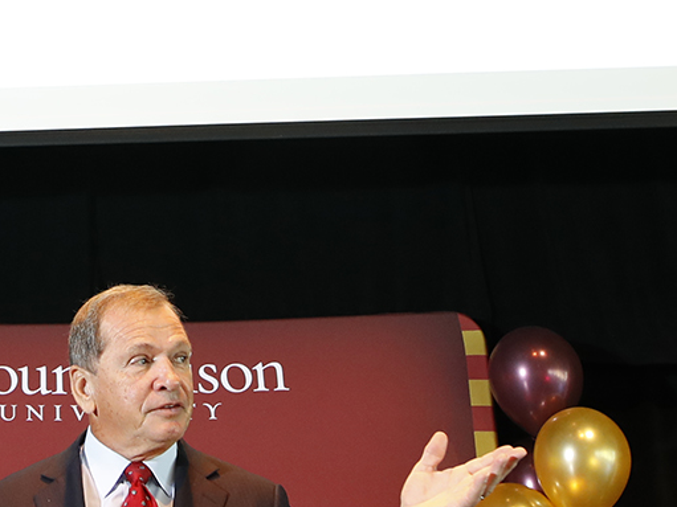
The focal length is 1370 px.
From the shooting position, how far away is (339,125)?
3.19m

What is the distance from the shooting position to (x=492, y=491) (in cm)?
290

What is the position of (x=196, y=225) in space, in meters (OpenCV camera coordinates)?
(-0.36, -0.07, 3.52)

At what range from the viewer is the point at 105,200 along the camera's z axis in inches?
139

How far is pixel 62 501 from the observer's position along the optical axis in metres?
2.77

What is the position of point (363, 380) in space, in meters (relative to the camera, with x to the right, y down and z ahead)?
(0.06, 0.30, 3.23)

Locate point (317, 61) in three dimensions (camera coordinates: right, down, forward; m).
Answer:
(-0.05, -0.44, 3.26)

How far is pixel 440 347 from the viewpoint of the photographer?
129 inches

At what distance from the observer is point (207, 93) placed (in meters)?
3.20

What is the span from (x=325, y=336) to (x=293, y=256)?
320 mm

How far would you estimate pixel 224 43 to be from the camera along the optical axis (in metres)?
3.26

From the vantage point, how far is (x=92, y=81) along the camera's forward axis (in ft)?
10.5

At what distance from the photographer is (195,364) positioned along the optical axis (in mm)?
3221

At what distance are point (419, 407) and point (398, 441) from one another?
10cm
